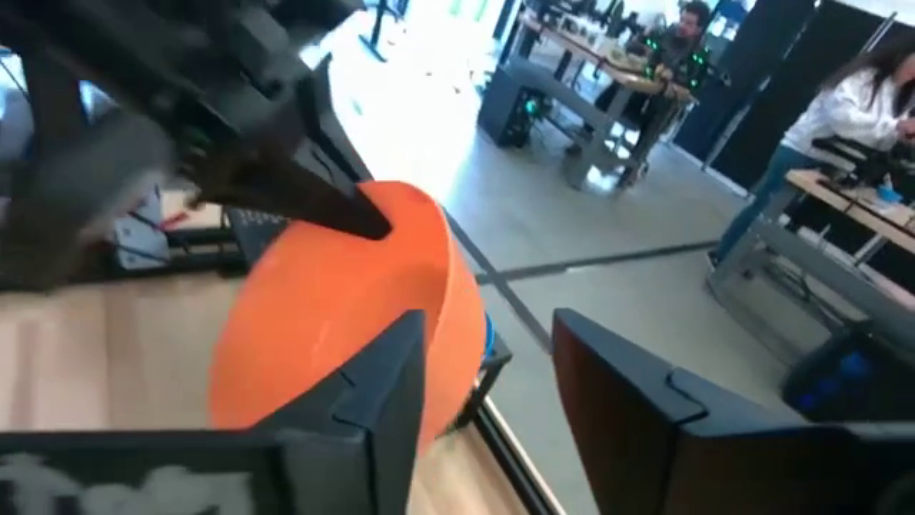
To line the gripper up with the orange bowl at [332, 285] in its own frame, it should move 7 centimetres to the left and 4 centimetres down.
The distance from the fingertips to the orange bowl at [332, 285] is 13 centimetres.
